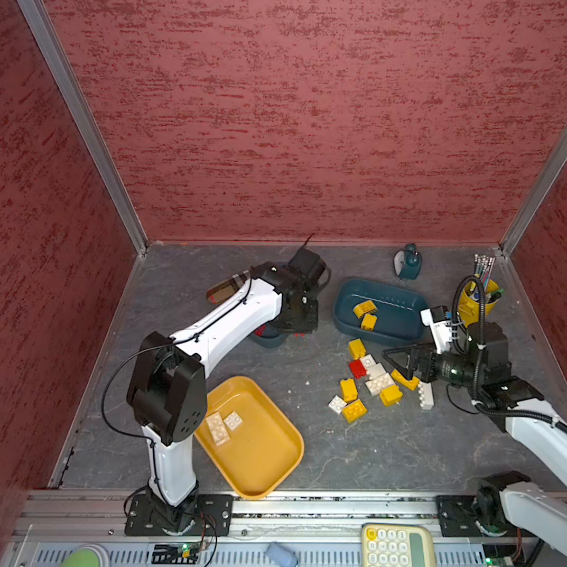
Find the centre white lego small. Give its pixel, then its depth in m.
(337, 403), 0.897 m
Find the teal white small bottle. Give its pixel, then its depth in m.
(407, 262), 1.103 m
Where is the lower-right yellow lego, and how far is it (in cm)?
(391, 394), 89.9 cm
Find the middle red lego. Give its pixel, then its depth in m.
(356, 367), 0.964 m
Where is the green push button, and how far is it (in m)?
(84, 566), 0.685 m
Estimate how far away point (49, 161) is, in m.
0.838
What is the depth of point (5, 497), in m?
0.713
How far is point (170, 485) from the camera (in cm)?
60.1
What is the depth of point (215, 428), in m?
0.850
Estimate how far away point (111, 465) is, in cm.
81.6
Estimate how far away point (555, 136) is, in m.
0.999
